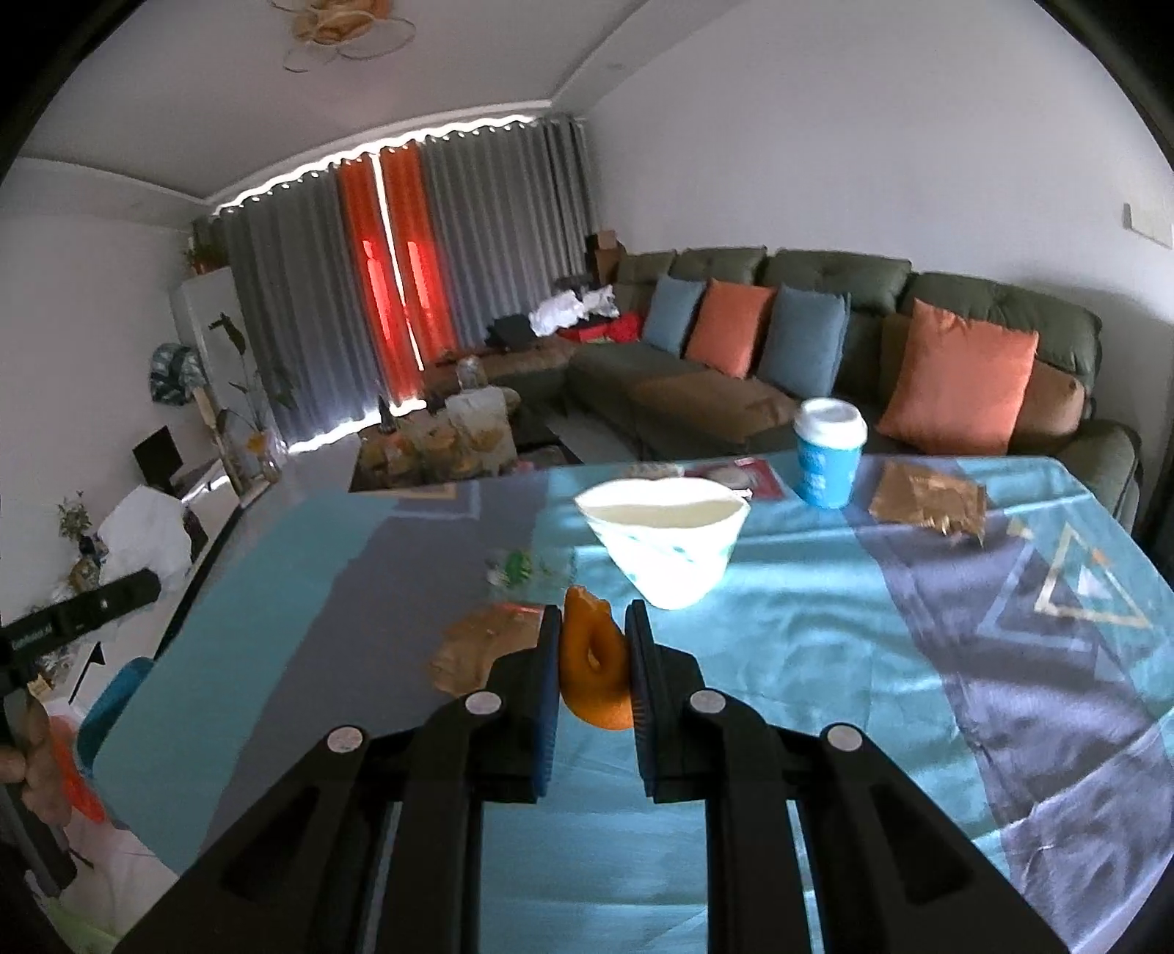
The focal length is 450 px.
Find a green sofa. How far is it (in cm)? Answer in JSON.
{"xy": [861, 357], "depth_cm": 127.7}
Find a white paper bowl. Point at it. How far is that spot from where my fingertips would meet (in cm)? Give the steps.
Where the fingertips would meet: at (595, 635), depth ≈ 12.9 cm
White paper bowl: at (665, 544), depth ≈ 23.8 cm
Ahead = object depth - fingertip depth = 23.8 - 12.9 = 10.9 cm
Right of the fingertips ≈ 3.8 cm
Down from the fingertips ≈ -1.9 cm
Total distance = √(ahead² + right² + down²) = √(10.9² + 3.8² + (-1.9)²) = 11.7 cm
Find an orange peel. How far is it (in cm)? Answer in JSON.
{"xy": [591, 672], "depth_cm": 9.9}
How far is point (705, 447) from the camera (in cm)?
138.7
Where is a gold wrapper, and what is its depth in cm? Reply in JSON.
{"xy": [929, 500], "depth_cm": 29.3}
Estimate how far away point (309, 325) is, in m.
2.953
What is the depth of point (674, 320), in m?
2.080
